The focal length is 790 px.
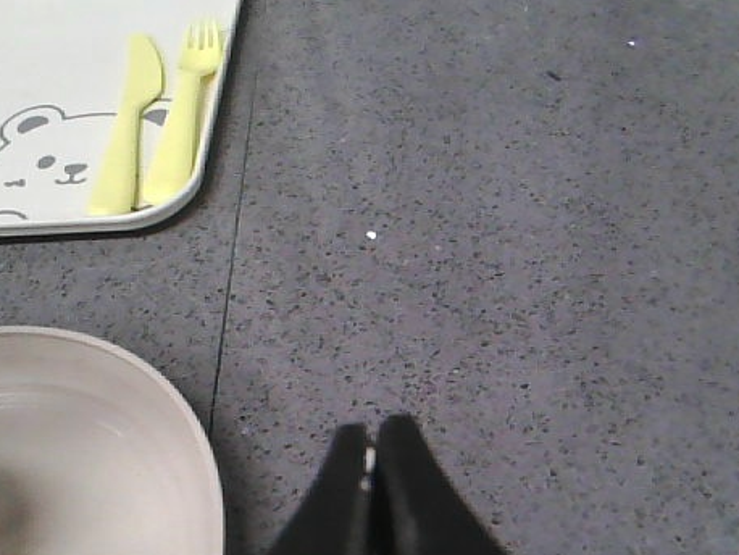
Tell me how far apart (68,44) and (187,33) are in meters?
0.077

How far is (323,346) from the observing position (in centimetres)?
32.9

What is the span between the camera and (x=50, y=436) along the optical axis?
0.310 m

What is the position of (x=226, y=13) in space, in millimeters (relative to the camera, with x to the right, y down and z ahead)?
(-92, -171, 513)

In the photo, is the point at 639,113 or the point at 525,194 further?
the point at 639,113

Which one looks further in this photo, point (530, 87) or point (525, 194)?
point (530, 87)

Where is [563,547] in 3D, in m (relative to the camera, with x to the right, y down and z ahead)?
(0.064, 0.089, 0.265)

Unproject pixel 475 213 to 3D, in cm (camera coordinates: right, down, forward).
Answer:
(5.0, -3.0, 37.6)

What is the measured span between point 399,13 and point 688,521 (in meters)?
0.357

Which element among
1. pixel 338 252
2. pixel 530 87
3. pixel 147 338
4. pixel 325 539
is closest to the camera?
pixel 325 539

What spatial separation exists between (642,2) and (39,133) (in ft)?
1.202

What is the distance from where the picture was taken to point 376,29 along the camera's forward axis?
49.5 centimetres

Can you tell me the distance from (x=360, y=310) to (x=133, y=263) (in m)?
0.112

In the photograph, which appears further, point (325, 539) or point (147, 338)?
point (147, 338)

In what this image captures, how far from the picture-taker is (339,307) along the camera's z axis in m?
0.343

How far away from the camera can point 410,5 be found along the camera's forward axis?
1.679ft

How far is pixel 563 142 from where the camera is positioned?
40.6cm

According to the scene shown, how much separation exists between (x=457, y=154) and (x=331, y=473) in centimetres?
32.6

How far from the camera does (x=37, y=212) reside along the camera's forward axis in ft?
1.294

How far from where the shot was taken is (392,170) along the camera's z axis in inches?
15.81

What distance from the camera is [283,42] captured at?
19.39 inches

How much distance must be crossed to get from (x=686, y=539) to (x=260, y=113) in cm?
30.2

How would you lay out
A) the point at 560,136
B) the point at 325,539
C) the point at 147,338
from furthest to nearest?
the point at 560,136 → the point at 147,338 → the point at 325,539
